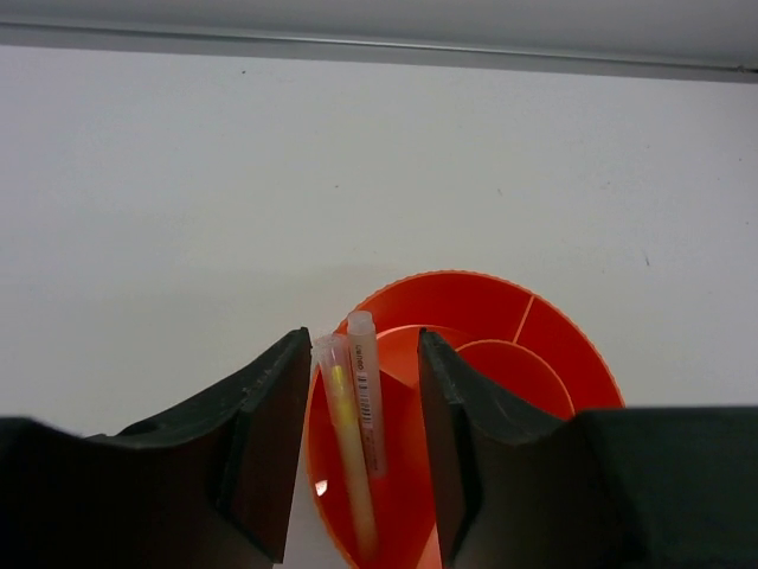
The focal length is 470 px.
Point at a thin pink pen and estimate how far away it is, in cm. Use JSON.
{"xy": [368, 396], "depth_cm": 19.4}
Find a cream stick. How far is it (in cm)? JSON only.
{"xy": [341, 439], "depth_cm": 19.6}
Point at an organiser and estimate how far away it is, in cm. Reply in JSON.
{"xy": [521, 356], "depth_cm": 19.2}
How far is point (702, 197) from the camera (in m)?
0.42
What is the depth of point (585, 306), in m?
0.35
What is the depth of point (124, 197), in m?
0.32
